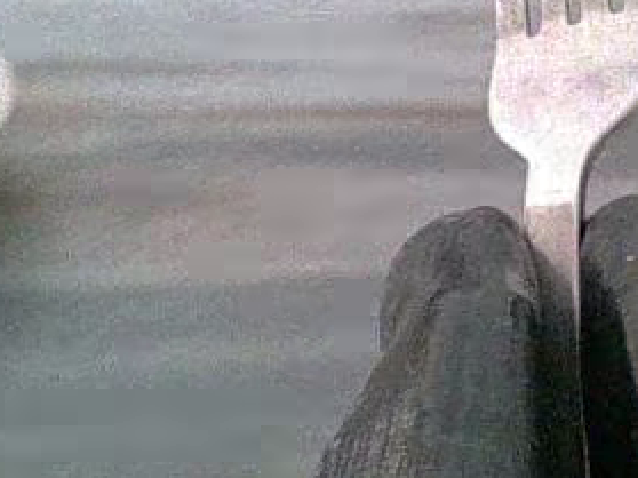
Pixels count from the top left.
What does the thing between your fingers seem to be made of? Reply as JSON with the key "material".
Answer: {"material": "metal"}
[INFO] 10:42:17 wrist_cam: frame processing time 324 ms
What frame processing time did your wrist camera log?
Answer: The logged frame processing time was 324 ms.
Who's closer to the camera, the metal fork @ (575, 78) or the spot at pixel (378, 3)?
Answer: the metal fork @ (575, 78)
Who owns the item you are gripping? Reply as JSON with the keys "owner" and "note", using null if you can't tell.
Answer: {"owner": null, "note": "I can't tell from the photo who owns it."}
Is the spot at pixel (78, 177) less than 20 centimetres out from the lens? True or false?
Answer: false
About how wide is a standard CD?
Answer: About 12 cm
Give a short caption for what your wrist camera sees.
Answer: Fork between dark gripper fingers
Would you say the spot at pixel (483, 264) sits under 4.1 centimetres away from the camera? True or false?
Answer: false
